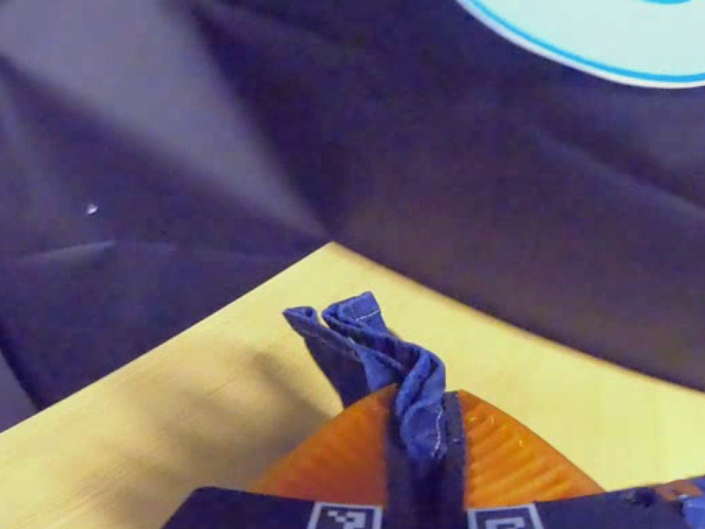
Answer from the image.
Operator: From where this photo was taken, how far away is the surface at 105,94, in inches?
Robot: 14.5 in
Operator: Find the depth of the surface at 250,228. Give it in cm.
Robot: 48.0 cm
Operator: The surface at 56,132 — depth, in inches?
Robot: 14.9 in
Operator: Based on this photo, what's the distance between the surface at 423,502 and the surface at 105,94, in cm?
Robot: 46.5 cm
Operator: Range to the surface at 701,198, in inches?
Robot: 9.8 in
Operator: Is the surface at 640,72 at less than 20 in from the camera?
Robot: yes
